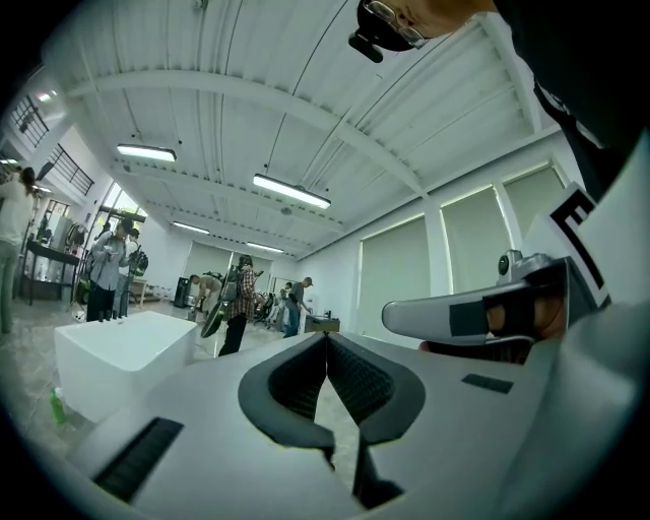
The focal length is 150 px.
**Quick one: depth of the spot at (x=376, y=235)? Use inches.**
119.9 in

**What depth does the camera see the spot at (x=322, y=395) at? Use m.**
1.469 m

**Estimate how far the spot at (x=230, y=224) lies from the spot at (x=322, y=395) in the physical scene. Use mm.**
4490 mm

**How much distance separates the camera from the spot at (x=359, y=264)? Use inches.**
127.2 in

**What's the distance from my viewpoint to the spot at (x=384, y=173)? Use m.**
1.943 m

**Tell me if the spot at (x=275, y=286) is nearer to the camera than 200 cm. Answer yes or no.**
no

